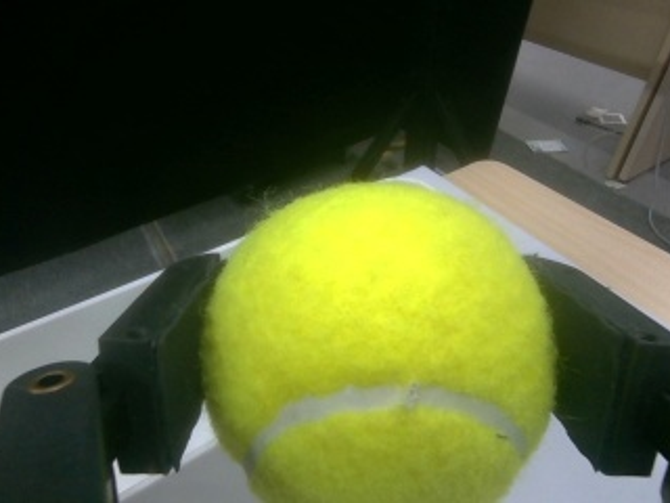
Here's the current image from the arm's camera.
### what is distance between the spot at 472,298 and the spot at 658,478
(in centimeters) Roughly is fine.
24 cm.

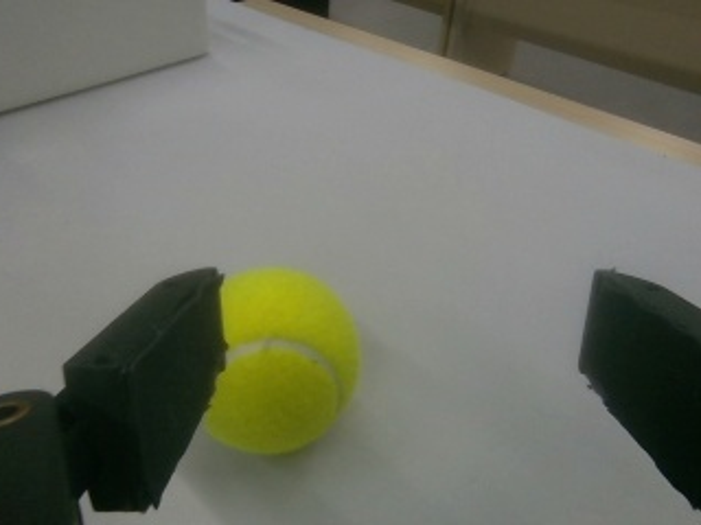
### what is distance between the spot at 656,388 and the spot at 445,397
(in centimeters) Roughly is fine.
14 cm.

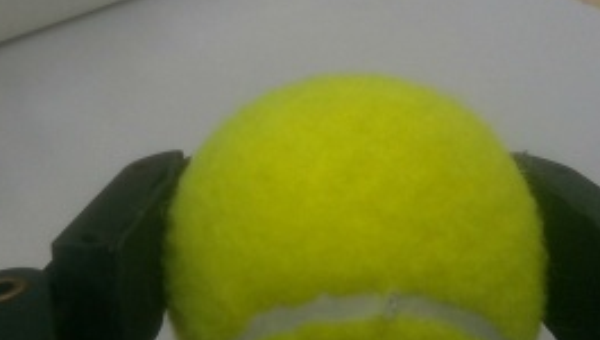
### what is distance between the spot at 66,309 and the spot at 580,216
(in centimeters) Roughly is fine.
8 cm.

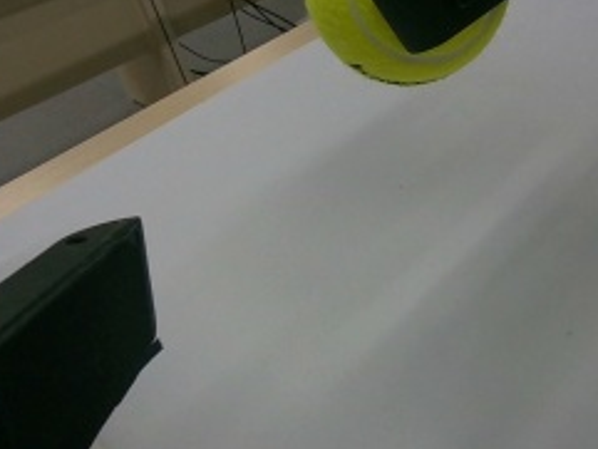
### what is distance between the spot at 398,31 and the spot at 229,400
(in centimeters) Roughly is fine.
17 cm.

